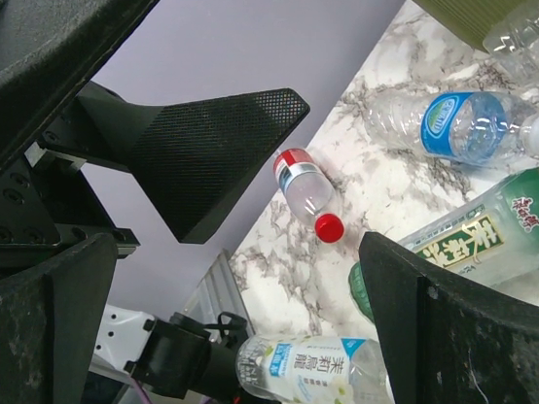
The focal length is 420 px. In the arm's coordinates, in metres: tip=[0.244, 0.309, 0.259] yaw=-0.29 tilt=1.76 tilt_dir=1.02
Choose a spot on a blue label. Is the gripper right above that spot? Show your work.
Blue label: pixel (282, 348)
Where the gripper would land: below the picture
Gap right in the picture: about -0.176 m
Gap up in the picture: about 0.145 m
Picture right, in the arm's axes = (cos(yaw), sin(yaw)) = (cos(-0.29), sin(-0.29)) = (0.958, -0.286)
Picture up, in the arm's axes = (-sin(yaw), cos(yaw)) = (0.286, 0.958)
Move = gap right * picture right + gap up * picture up = -0.176 * (0.958, -0.286) + 0.145 * (0.286, 0.958) = (-0.127, 0.189) m
New position = tip + move = (0.244, 0.309) + (-0.127, 0.189) = (0.117, 0.498) m
Distance to move = sqrt((-0.127)^2 + 0.189^2) = 0.228 m
Lined up (within 0.02 m)? 0.228 >= 0.02, so no
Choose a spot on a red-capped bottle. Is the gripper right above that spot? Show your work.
Red-capped bottle: pixel (305, 185)
Where the gripper would land: below the picture
Gap right in the picture: about -0.105 m
Gap up in the picture: about 0.351 m
Picture right, in the arm's axes = (cos(yaw), sin(yaw)) = (cos(-0.29), sin(-0.29)) = (0.958, -0.286)
Picture up, in the arm's axes = (-sin(yaw), cos(yaw)) = (0.286, 0.958)
Move = gap right * picture right + gap up * picture up = -0.105 * (0.958, -0.286) + 0.351 * (0.286, 0.958) = (0.000, 0.366) m
New position = tip + move = (0.244, 0.309) + (0.000, 0.366) = (0.244, 0.675) m
Distance to move = sqrt(0.000^2 + 0.366^2) = 0.366 m
Lined up (within 0.02 m)? 0.366 >= 0.02, so no
